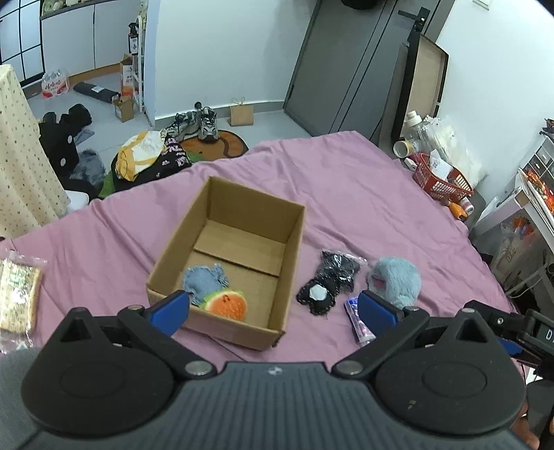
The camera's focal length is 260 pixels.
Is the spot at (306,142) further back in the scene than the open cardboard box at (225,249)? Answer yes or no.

Yes

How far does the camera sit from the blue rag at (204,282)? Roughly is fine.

13 in

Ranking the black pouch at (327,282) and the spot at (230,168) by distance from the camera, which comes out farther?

The spot at (230,168)

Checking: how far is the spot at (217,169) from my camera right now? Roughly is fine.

19 in

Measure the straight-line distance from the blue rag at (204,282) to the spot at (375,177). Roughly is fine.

19 in

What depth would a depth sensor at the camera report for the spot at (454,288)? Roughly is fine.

17 in

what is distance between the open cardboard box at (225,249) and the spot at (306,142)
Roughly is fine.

15 in

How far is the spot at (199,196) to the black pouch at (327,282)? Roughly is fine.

9 in

